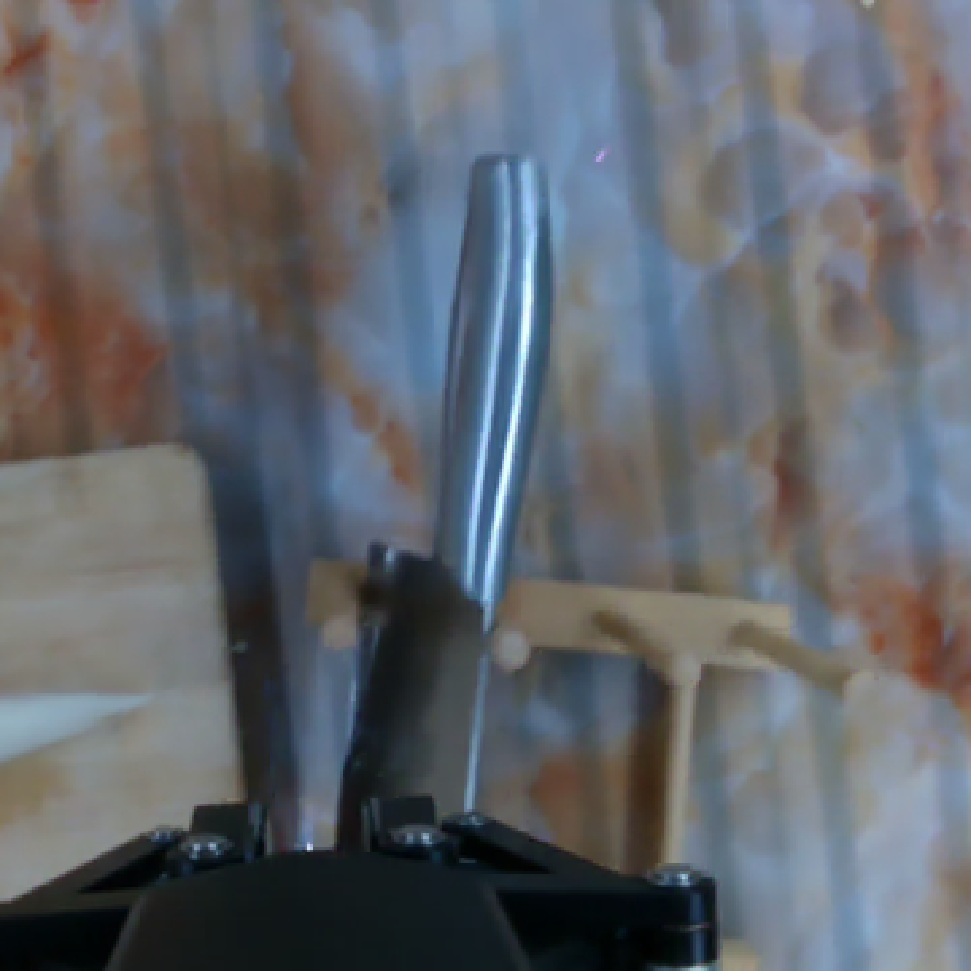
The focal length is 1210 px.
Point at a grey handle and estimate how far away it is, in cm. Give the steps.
Pixel: (503, 311)
Edge pixels: (475, 601), (517, 158)
Apparent span = sqrt((517 - 475)^2 + (601 - 158)^2) = 445 px
Actual span ≈ 11.9 cm
Depth = focal length * actual span / apparent span = 1210 * 11.9 / 445 = 32.4 cm
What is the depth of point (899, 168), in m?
0.41
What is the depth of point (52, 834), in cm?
40.0
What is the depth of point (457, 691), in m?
0.33
